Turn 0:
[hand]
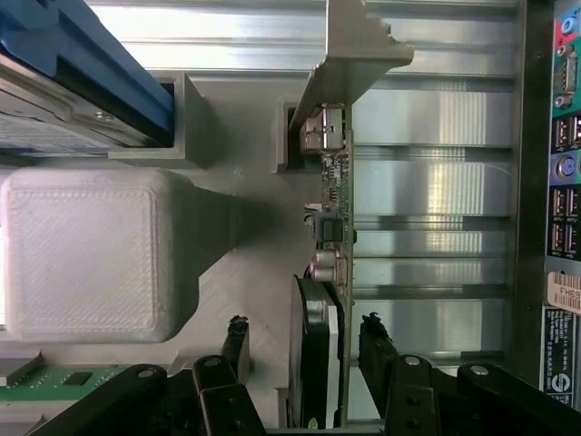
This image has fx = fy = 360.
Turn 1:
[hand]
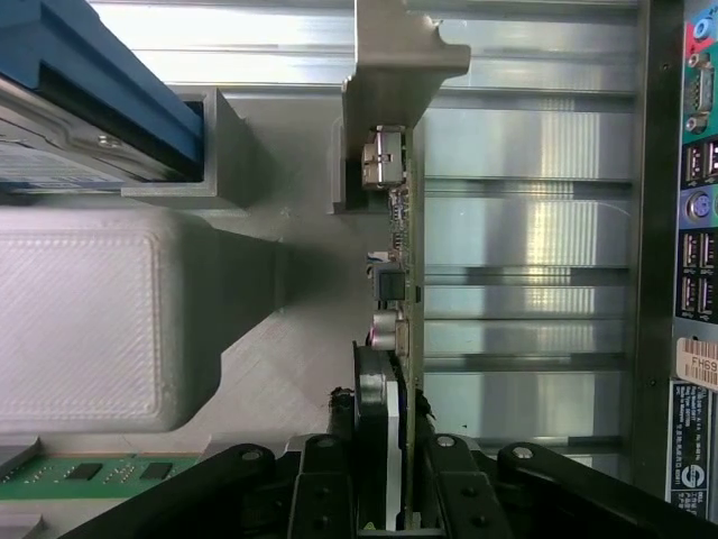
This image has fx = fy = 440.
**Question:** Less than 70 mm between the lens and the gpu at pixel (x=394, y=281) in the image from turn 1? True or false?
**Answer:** false

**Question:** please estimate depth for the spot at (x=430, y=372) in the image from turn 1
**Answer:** approx. 201 mm

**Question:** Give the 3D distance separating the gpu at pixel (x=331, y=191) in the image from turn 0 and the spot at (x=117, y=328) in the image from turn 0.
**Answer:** approx. 94 mm

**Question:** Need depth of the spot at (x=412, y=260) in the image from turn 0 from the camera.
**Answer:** approx. 204 mm

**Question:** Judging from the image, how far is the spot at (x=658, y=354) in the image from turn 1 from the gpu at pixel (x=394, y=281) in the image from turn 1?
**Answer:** approx. 136 mm

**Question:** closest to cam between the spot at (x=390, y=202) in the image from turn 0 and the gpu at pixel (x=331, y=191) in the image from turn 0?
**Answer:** the gpu at pixel (x=331, y=191) in the image from turn 0

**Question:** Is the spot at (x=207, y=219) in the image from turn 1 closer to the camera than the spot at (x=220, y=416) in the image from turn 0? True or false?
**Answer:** false

